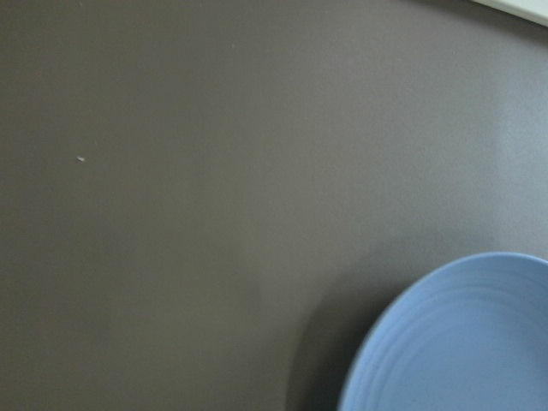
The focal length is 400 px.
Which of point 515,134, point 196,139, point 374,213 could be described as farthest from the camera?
point 515,134

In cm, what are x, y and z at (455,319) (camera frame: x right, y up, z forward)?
(11.0, -6.8, 24.3)

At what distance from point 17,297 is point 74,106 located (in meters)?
0.098

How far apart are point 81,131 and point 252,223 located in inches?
3.95

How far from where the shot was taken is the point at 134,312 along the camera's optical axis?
0.200 metres

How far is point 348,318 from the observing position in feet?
0.752

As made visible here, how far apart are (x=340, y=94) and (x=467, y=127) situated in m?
0.096

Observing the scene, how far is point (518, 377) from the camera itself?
0.825 ft

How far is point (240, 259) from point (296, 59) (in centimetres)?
12.7

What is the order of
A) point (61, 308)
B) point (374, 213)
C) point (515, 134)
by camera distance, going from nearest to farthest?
1. point (61, 308)
2. point (374, 213)
3. point (515, 134)

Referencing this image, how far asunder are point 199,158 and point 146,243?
0.175 feet

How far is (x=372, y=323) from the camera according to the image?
0.233 meters

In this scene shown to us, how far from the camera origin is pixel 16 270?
0.188 m

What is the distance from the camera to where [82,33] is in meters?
0.211

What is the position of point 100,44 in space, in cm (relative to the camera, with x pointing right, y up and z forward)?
(-9.3, 8.7, 21.3)

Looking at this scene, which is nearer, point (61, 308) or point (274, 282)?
point (61, 308)

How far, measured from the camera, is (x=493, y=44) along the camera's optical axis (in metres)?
0.289

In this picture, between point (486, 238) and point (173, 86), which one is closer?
point (173, 86)

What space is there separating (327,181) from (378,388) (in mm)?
120

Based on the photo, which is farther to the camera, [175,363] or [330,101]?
[330,101]

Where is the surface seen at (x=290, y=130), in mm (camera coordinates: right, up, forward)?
(10, 46, 237)

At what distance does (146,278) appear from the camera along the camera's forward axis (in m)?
0.203

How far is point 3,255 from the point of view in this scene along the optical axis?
0.616 ft
